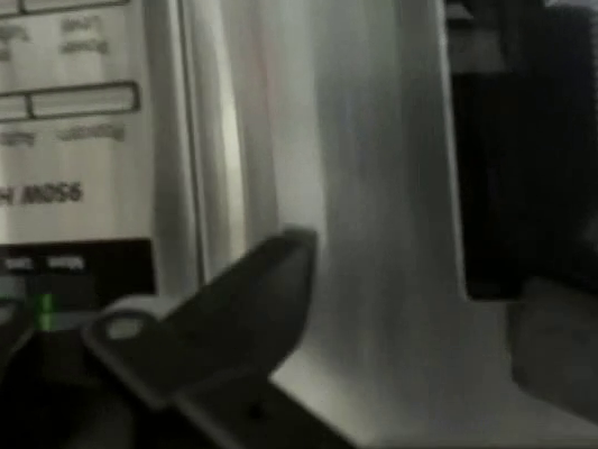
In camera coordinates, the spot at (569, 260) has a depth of 147 mm.
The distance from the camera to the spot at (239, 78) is 149 mm.
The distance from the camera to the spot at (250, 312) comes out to 135 mm.
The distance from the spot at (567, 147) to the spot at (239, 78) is 59 mm.
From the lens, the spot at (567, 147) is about 146 mm away.
